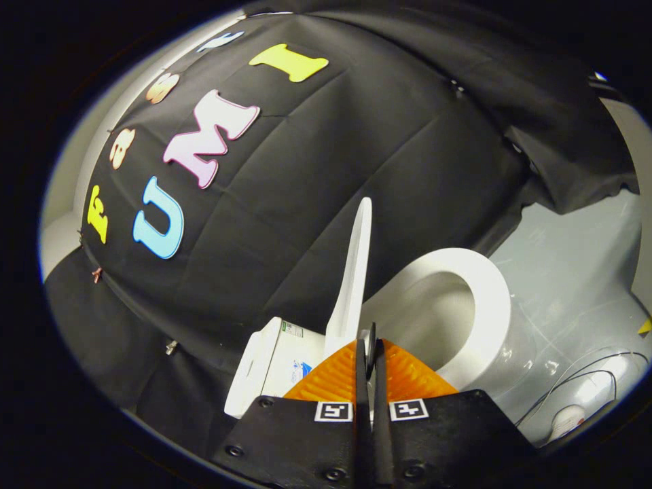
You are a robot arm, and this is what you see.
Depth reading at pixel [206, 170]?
~68.0cm
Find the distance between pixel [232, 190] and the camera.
~70.5cm
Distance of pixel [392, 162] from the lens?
~65.2cm
